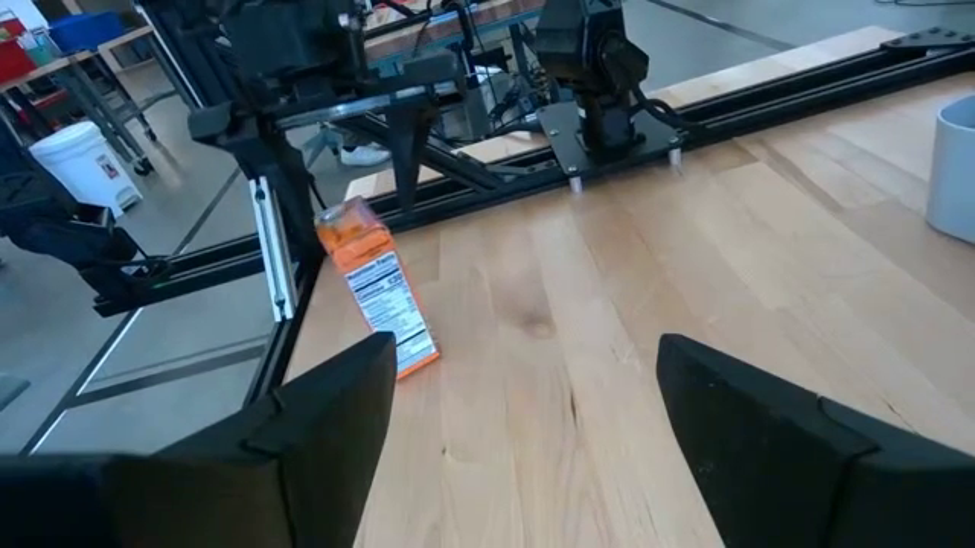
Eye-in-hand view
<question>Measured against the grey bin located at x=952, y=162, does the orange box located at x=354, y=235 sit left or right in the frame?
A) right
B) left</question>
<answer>B</answer>
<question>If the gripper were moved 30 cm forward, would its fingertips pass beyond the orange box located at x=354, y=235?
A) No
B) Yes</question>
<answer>B</answer>
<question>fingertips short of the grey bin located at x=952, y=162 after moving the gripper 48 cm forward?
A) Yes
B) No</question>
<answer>B</answer>
